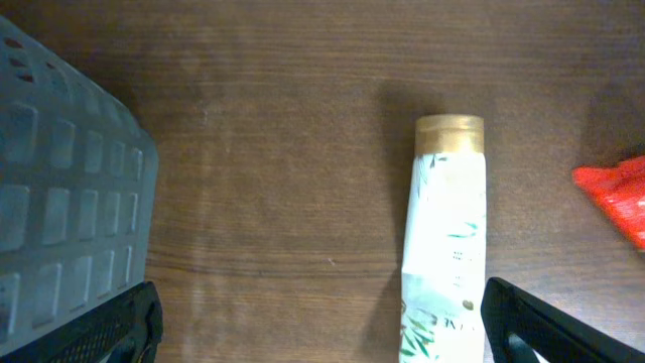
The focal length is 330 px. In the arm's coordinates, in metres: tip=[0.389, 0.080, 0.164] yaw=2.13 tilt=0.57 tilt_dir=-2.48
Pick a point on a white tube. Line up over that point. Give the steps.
White tube: pixel (444, 252)
Where the gripper would land: (335, 247)
Error right in the picture ≈ 0.081 m
Error up in the picture ≈ -0.001 m
Picture right, in the arm's axes = (cos(yaw), sin(yaw)) = (cos(2.13), sin(2.13)) = (-0.531, 0.848)
Picture up, in the arm's axes = (-sin(yaw), cos(yaw)) = (-0.848, -0.531)
Move = error right * picture right + error up * picture up = 0.081 * (-0.531, 0.848) + (-0.001) * (-0.848, -0.531) = (-0.042, 0.069) m
Target = tip + move = (0.389, 0.080) + (-0.042, 0.069) = (0.347, 0.149) m
Distance to move = sqrt((-0.042)^2 + 0.069^2) = 0.081 m
Lined up before the move (within 0.02 m)? 0.081 >= 0.02, so no
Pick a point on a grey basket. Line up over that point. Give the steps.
Grey basket: pixel (79, 160)
Where the gripper would land: (335, 247)
Error right in the picture ≈ -0.132 m
Error up in the picture ≈ 0.052 m
Picture right, in the arm's axes = (cos(yaw), sin(yaw)) = (cos(2.13), sin(2.13)) = (-0.531, 0.848)
Picture up, in the arm's axes = (-sin(yaw), cos(yaw)) = (-0.848, -0.531)
Move = error right * picture right + error up * picture up = -0.132 * (-0.531, 0.848) + 0.052 * (-0.848, -0.531) = (0.026, -0.140) m
Target = tip + move = (0.389, 0.080) + (0.026, -0.140) = (0.415, -0.060) m
Distance to move = sqrt(0.026^2 + (-0.140)^2) = 0.142 m
Lined up before the move (within 0.02 m)? 0.142 >= 0.02, so no
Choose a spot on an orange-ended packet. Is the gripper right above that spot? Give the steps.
Orange-ended packet: pixel (615, 186)
Where the gripper would land: (335, 247)
Error right in the picture ≈ 0.220 m
Error up in the picture ≈ 0.051 m
Picture right, in the arm's axes = (cos(yaw), sin(yaw)) = (cos(2.13), sin(2.13)) = (-0.531, 0.848)
Picture up, in the arm's axes = (-sin(yaw), cos(yaw)) = (-0.848, -0.531)
Move = error right * picture right + error up * picture up = 0.220 * (-0.531, 0.848) + 0.051 * (-0.848, -0.531) = (-0.160, 0.159) m
Target = tip + move = (0.389, 0.080) + (-0.160, 0.159) = (0.229, 0.239) m
Distance to move = sqrt((-0.160)^2 + 0.159^2) = 0.226 m
Lined up (within 0.02 m)? 0.226 >= 0.02, so no
